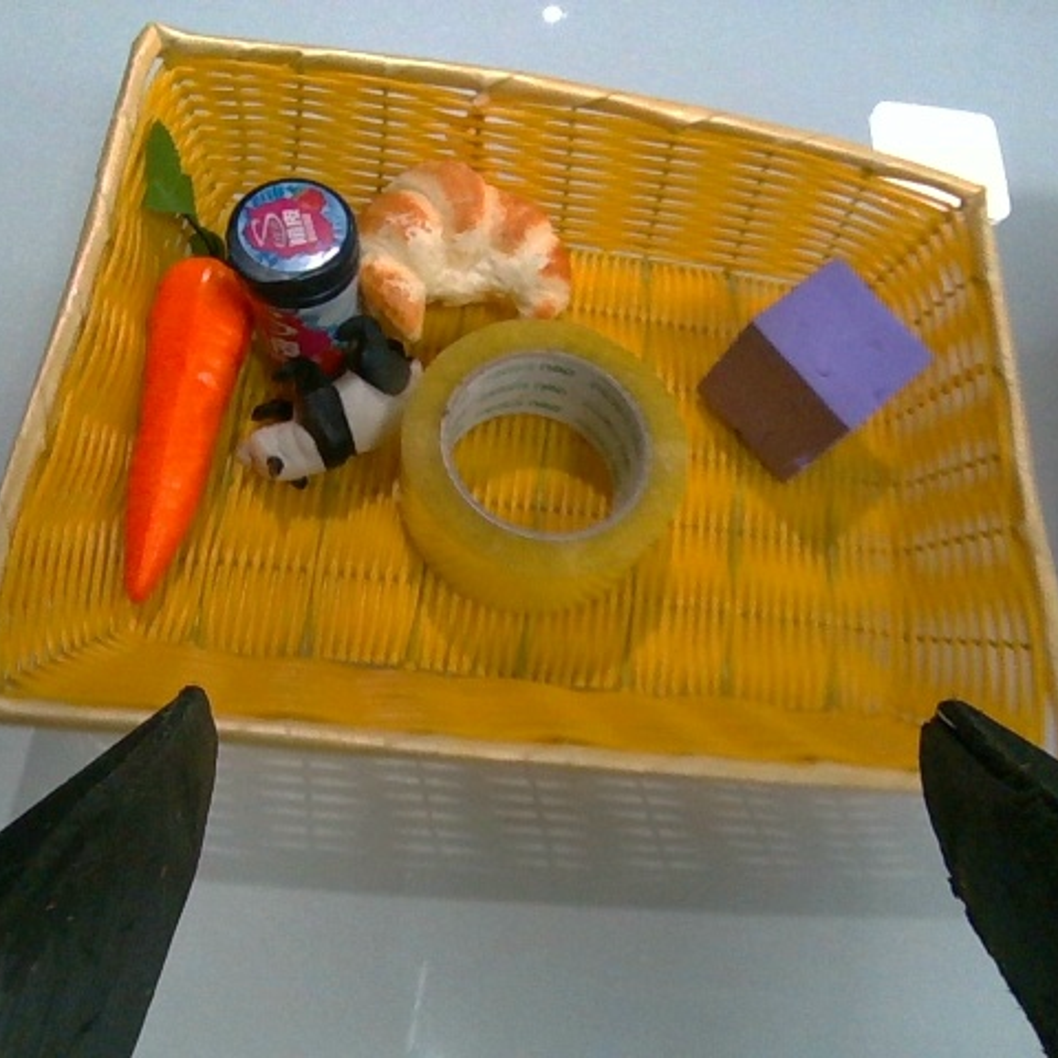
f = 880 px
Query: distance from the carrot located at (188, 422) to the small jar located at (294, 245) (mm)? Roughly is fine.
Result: 80 mm
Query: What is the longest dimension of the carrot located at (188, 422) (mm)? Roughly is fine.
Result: 124 mm
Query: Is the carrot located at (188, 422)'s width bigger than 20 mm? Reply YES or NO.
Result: YES
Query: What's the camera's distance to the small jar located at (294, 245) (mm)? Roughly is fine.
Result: 307 mm
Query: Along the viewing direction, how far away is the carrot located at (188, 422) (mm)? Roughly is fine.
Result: 336 mm
